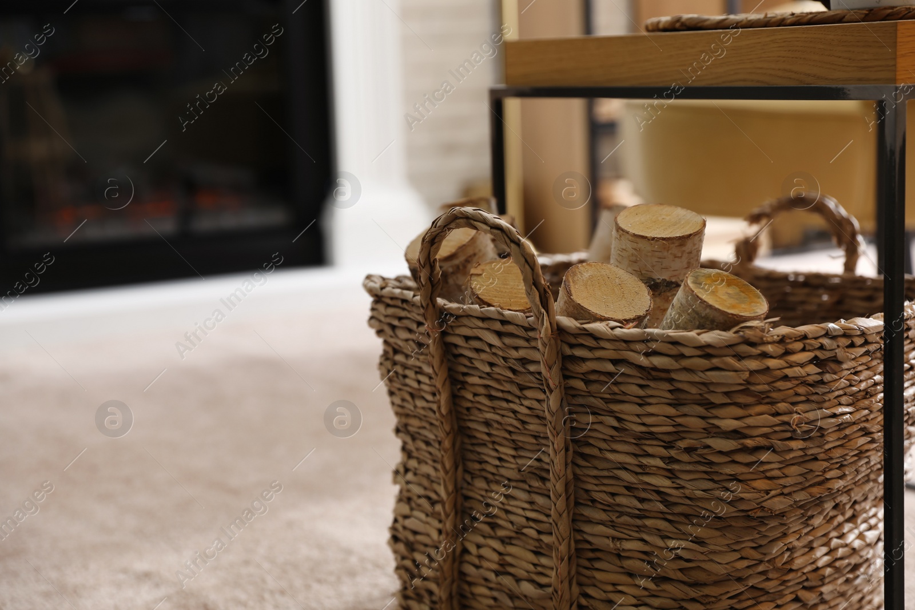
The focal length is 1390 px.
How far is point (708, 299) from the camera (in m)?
1.08
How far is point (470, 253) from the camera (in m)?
1.27
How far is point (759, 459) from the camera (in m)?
1.04
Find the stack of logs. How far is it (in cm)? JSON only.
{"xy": [612, 275], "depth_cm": 114.5}
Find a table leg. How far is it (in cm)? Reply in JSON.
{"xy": [498, 150], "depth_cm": 141.9}
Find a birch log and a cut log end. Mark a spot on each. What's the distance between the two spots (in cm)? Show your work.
Birch log: at (658, 250), depth ~ 117.4 cm
Cut log end: at (713, 303), depth ~ 107.3 cm
Offset across the image ~ 5.3 cm
Depth offset = 117.4 - 107.3 = 10.1 cm
Distance = sqrt(offset across the image**2 + depth offset**2) = sqrt(5.3**2 + 10.1**2) = 11.4 cm
